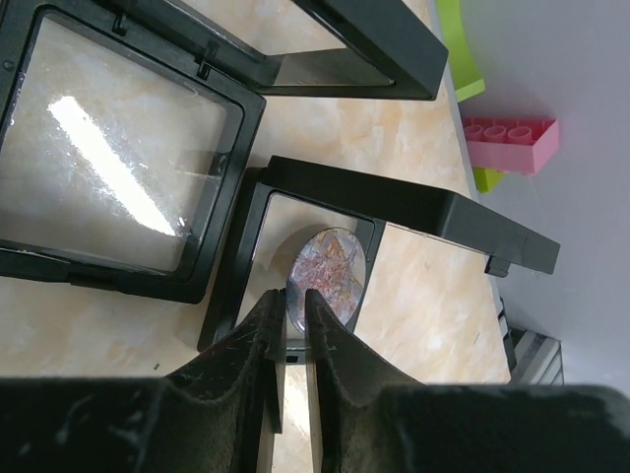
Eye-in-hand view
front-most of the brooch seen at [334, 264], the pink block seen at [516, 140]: the brooch
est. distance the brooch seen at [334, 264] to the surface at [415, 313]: 4 in
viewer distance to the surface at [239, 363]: 3 in
